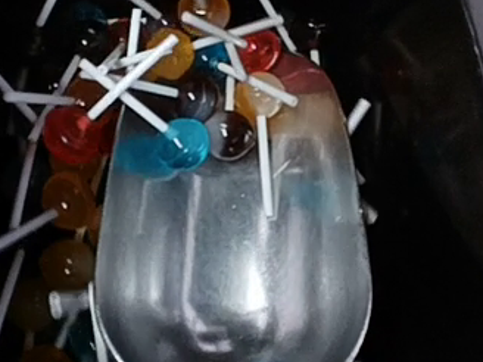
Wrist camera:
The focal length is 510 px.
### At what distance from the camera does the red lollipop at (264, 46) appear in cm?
Estimated at 14.4 cm.

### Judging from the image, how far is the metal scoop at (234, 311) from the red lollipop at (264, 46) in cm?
Just about 7.8 cm.

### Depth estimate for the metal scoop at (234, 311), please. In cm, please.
It's about 10.8 cm away.

